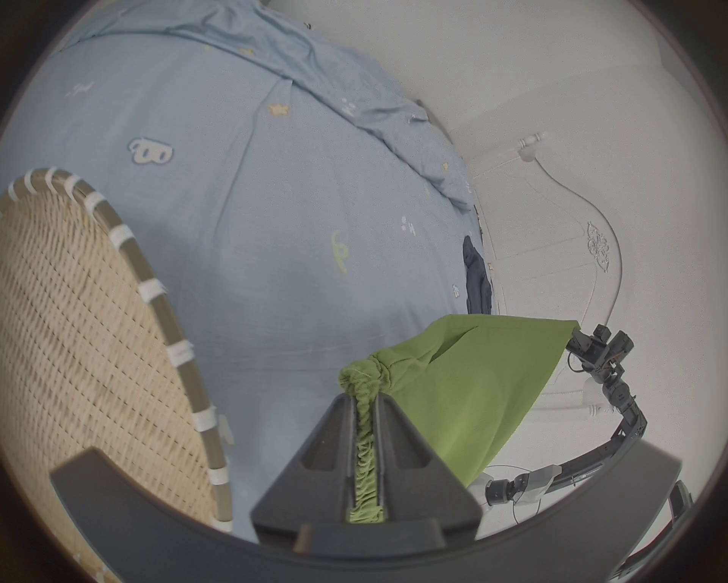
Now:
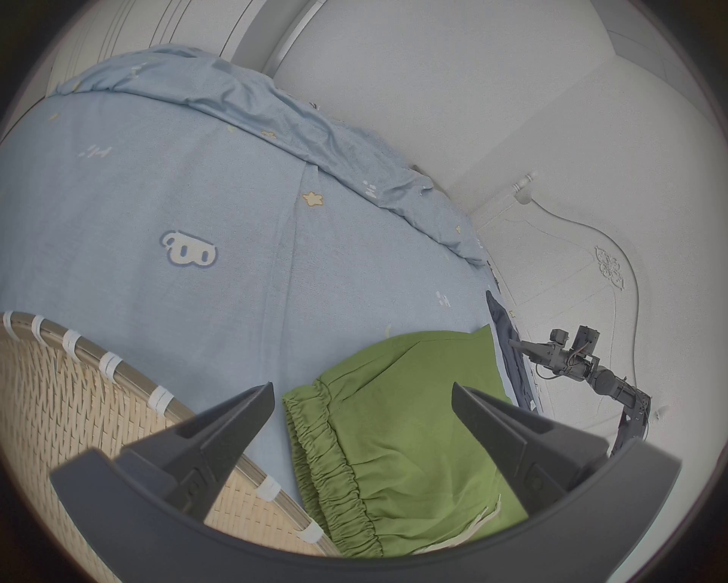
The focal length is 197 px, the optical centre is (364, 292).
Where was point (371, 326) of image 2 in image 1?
[314, 228]
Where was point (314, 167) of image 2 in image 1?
[288, 82]
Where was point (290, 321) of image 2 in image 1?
[229, 210]
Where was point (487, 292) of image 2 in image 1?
[466, 236]
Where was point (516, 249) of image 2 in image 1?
[507, 204]
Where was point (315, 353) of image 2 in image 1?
[248, 240]
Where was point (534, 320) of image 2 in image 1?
[511, 277]
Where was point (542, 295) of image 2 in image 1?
[523, 254]
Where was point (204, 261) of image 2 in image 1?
[161, 159]
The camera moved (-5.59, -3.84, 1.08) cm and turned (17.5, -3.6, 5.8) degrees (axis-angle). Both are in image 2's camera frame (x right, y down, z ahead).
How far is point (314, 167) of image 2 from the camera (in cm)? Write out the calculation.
In image 1: (288, 82)
Lens distortion: too large to triangulate
Estimated depth ≈ 32.4 cm
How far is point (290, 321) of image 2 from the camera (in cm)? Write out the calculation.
In image 1: (229, 210)
Lens distortion: too large to triangulate
Estimated depth ≈ 16.4 cm
